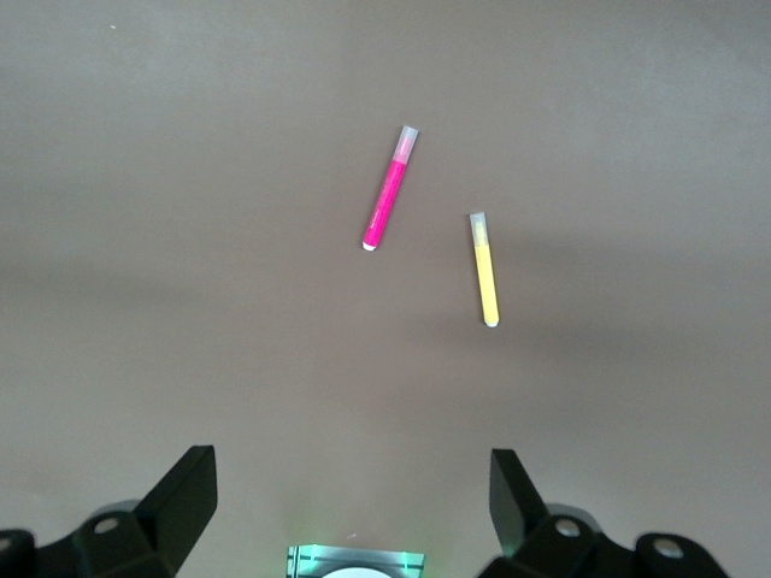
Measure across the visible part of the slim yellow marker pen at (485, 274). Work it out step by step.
True span ≈ 13.4 cm
Opposite edges: (477, 212), (492, 327)
Apparent span = √((492 - 477)² + (327 - 212)²) = 116 px
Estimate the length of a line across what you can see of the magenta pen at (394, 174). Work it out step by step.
True span ≈ 13.4 cm
Opposite edges: (368, 250), (411, 127)
Apparent span = √((411 - 368)² + (250 - 127)²) = 130 px
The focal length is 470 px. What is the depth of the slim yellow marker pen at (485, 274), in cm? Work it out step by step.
Distance = focal length × true span / apparent span = 470 × 13.4 / 116 = 54.3 cm
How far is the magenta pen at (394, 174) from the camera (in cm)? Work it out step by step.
Distance = focal length × true span / apparent span = 470 × 13.4 / 130 = 48.4 cm
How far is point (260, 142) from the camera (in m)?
0.47
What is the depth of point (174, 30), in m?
0.44
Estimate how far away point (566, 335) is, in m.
0.55
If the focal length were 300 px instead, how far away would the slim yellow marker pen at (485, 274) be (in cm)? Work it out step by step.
Distance = focal length × true span / apparent span = 300 × 13.4 / 116 = 34.7 cm
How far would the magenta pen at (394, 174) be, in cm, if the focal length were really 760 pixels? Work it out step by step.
Distance = focal length × true span / apparent span = 760 × 13.4 / 130 = 78.3 cm
